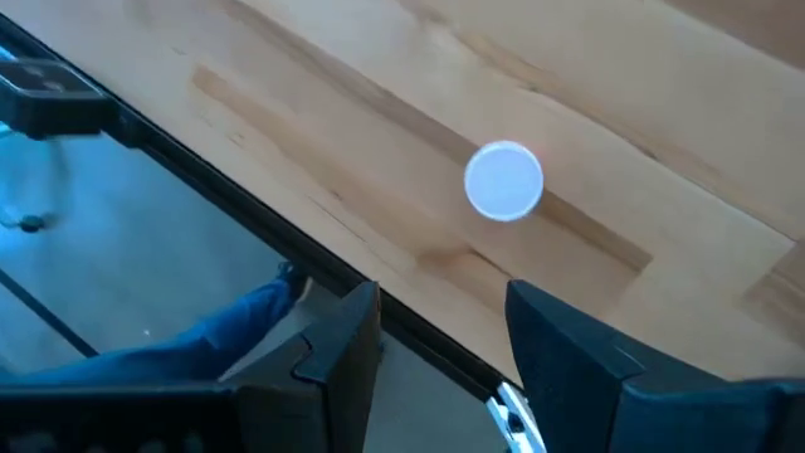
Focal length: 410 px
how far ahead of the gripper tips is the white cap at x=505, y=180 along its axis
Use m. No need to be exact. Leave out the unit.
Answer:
0.04
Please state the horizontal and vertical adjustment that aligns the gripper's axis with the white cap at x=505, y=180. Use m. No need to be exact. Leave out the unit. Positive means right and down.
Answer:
(0.02, -0.02)
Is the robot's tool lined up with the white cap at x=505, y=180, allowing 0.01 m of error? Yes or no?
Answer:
No.
